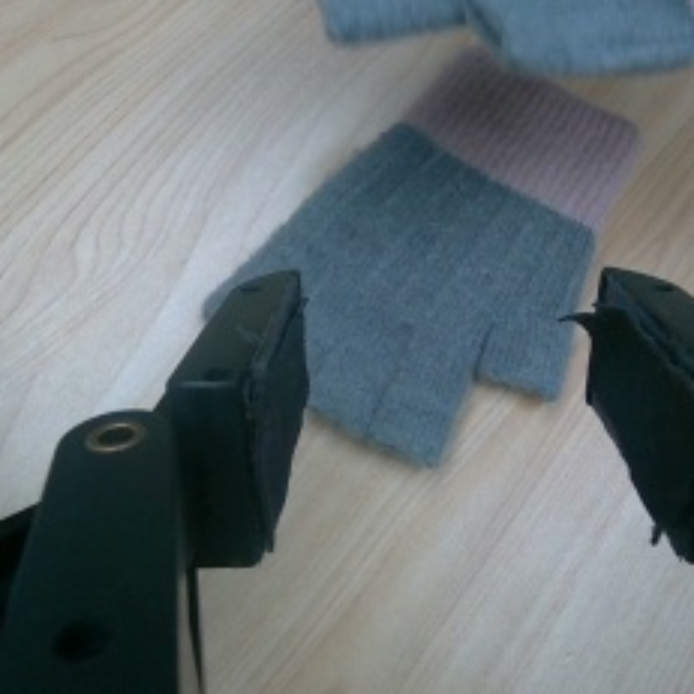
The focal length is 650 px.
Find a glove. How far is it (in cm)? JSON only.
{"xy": [440, 244], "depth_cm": 22.9}
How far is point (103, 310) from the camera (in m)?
0.217
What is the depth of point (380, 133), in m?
0.254
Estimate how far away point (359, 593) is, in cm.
19.6
